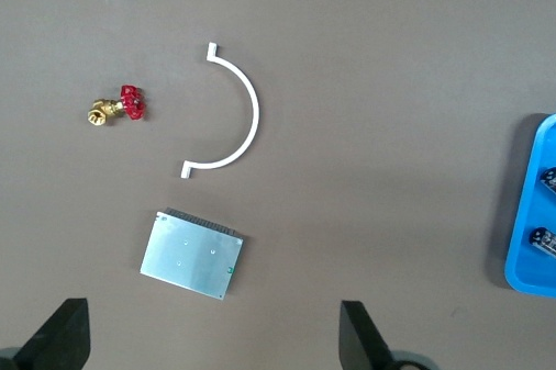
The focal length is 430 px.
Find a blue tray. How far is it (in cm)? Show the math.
Location: (534, 272)
Endpoints: (547, 118), (547, 295)
Span in pixels = 295 − 118 = 177 px
True span ≈ 25.3 cm
Distance from the camera = focal length × true span / span in pixels = 430 × 25.3 / 177 = 61.5 cm
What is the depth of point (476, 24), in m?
0.596
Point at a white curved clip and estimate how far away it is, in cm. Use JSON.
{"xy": [211, 56], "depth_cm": 60.1}
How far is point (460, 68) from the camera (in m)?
0.604
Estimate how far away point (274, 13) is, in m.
0.608
